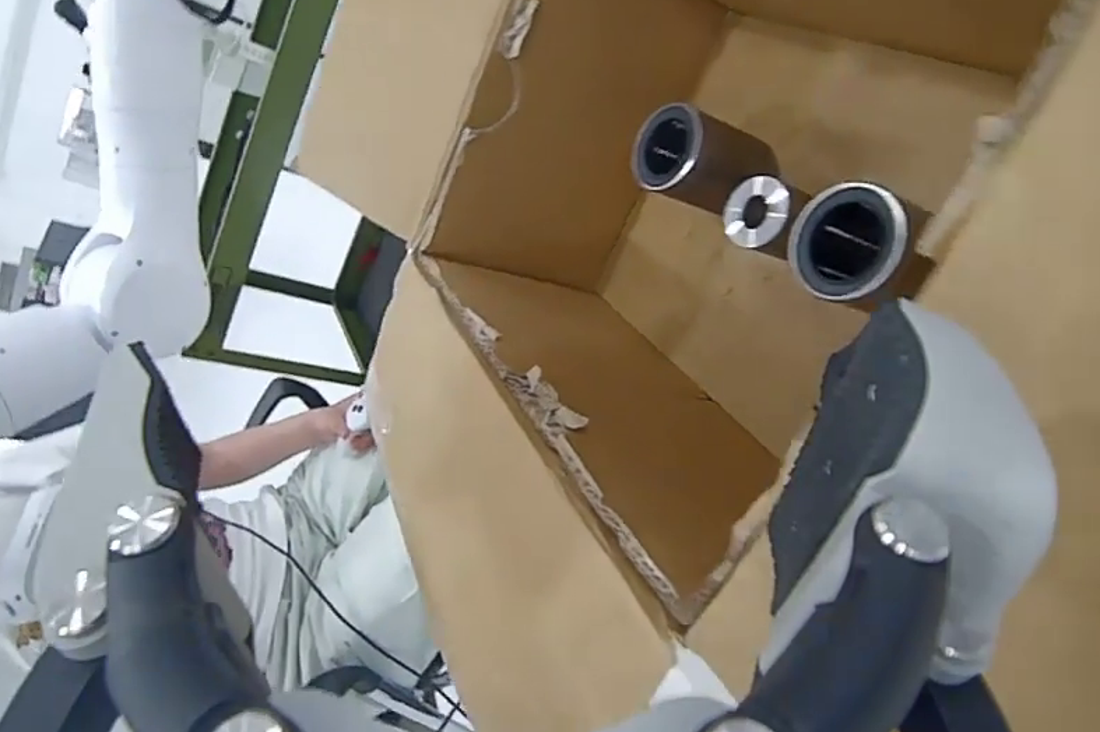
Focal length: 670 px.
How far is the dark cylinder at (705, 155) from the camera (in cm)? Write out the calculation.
Real span: about 4.9 cm
Endpoints: (683, 201), (722, 121)
Apparent span = sqrt((722 - 683)^2 + (201 - 121)^2) = 89 px
Distance = focal length * real span / apparent span = 670 * 4.9 / 89 = 36.9 cm
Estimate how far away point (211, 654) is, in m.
0.07
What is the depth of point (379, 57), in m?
0.44
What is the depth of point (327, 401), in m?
1.16
